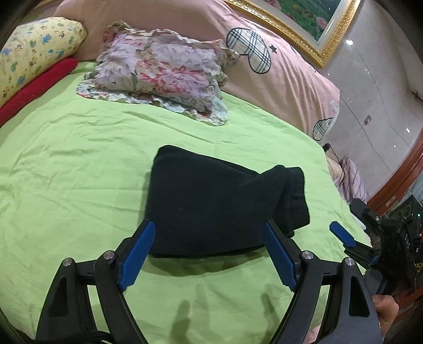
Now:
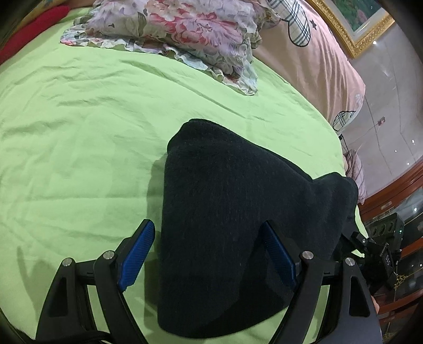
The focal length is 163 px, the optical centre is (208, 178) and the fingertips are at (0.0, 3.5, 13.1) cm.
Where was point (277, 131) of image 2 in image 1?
[241, 149]
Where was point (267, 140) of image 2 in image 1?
[230, 156]
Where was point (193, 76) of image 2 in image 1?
[173, 118]
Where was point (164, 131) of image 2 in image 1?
[153, 155]
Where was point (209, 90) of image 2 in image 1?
[185, 126]
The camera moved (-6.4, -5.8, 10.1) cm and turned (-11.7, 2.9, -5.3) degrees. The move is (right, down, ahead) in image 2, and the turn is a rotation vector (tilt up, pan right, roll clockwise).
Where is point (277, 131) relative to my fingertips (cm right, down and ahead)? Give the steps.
In image 1: (241, 149)
Lens distortion: too large to triangulate
Estimated depth ~ 31.0 cm
Right of the camera ~ 14.6 cm
Down from the camera ~ -9.7 cm
From the fingertips = (right, down, depth) - fingertips = (14.6, -9.7, 31.0) - (0.0, 3.5, 13.1) = (14.6, -13.2, 17.9) cm
Is that point where the fingertips would close? no
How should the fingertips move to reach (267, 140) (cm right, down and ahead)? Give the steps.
In image 1: (230, 156)
Lens distortion: too large to triangulate
Estimated depth ~ 27.9 cm
Right of the camera ~ 10.9 cm
Down from the camera ~ -7.0 cm
From the fingertips = (right, down, depth) - fingertips = (10.9, -7.0, 27.9) - (0.0, 3.5, 13.1) = (10.9, -10.5, 14.8) cm
Is that point where the fingertips would close? no
